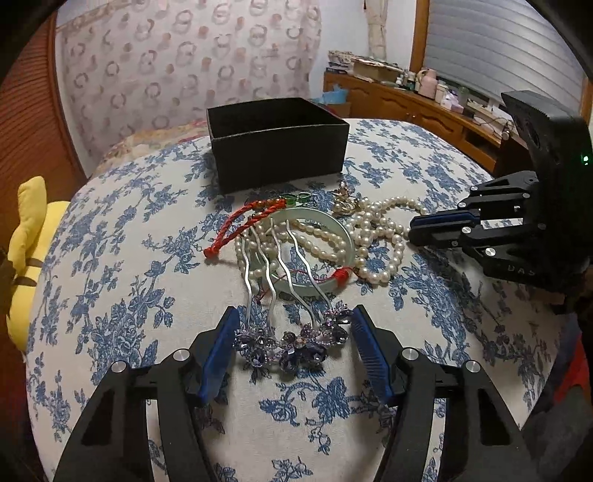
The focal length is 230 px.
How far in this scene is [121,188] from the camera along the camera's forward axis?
21.9 centimetres

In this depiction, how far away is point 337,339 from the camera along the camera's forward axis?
111 millimetres

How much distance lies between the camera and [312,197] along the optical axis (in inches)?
7.96

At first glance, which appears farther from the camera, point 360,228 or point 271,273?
point 360,228

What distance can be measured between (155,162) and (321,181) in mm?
231

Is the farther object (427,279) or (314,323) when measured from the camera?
(427,279)

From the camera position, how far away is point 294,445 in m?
0.08

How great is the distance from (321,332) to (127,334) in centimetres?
12.4

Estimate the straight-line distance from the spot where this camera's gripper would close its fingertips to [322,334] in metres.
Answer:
0.03

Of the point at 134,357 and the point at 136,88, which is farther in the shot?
the point at 136,88

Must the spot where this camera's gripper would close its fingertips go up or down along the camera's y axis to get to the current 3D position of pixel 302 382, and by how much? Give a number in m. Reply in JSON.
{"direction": "down", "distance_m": 0.033}

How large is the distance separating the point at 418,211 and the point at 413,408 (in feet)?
0.64

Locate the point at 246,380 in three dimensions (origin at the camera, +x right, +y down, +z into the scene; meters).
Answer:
(-0.026, 0.067, 0.105)

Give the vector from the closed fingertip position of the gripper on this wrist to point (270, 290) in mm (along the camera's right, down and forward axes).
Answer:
(-16, -11, 10)

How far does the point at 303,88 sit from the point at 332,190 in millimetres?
2200

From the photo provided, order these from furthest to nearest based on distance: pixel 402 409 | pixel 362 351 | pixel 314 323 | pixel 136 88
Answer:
pixel 136 88 → pixel 314 323 → pixel 362 351 → pixel 402 409

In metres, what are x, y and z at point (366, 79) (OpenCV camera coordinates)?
(0.561, -1.378, 1.374)

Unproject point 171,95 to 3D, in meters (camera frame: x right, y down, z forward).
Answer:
(-1.054, -1.327, 1.371)

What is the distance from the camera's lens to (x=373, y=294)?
0.462 ft

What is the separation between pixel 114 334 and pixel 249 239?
0.12 m

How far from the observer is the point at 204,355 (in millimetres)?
77

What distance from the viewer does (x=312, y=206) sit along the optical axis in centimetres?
19.4

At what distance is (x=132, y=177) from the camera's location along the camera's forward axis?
0.23 m

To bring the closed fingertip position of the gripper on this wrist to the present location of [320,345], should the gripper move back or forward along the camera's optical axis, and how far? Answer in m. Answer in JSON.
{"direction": "back", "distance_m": 0.022}

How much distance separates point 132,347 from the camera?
10.7cm

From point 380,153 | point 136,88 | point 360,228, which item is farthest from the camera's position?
point 136,88

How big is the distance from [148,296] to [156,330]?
28mm
